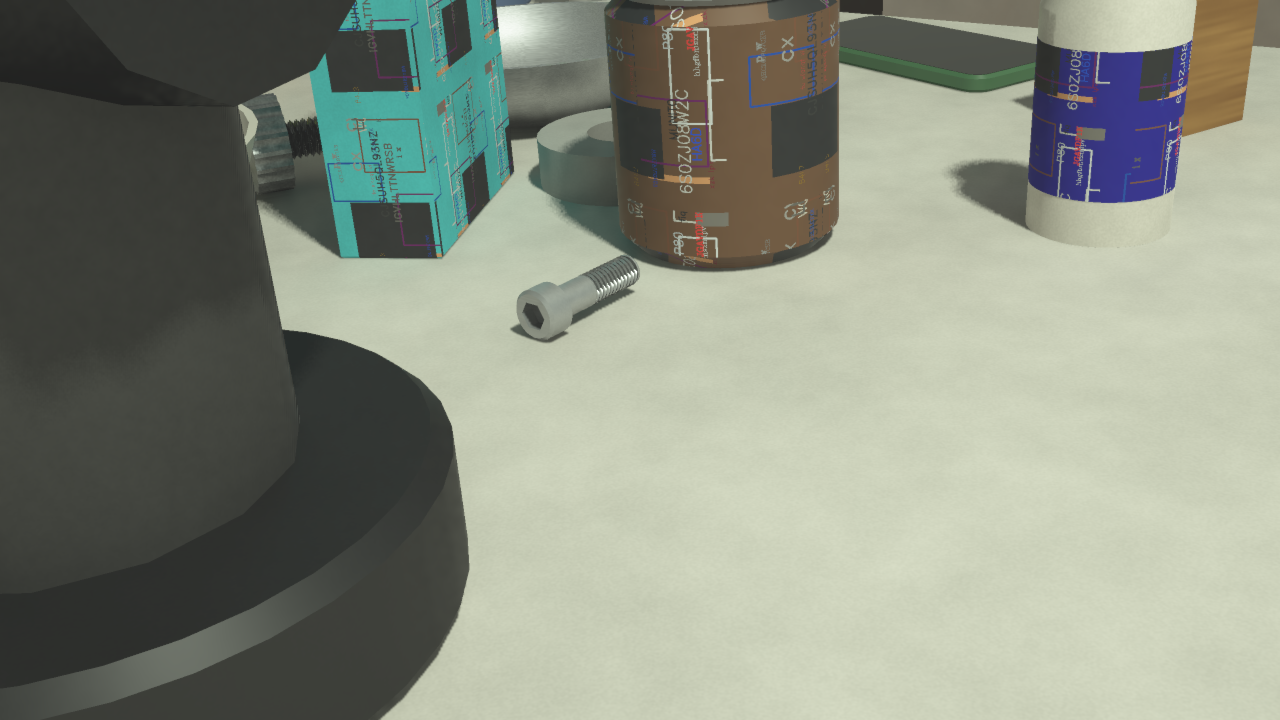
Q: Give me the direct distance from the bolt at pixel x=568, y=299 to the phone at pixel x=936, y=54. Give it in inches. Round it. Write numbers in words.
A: thirteen inches
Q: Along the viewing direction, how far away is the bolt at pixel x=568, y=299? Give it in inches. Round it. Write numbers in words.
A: fifteen inches
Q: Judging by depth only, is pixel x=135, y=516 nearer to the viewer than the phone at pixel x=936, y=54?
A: yes
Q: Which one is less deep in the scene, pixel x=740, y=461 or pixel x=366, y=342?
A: pixel x=740, y=461
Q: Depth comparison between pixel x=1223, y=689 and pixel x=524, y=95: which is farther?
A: pixel x=524, y=95
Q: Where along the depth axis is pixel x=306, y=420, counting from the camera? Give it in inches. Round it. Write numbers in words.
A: eleven inches
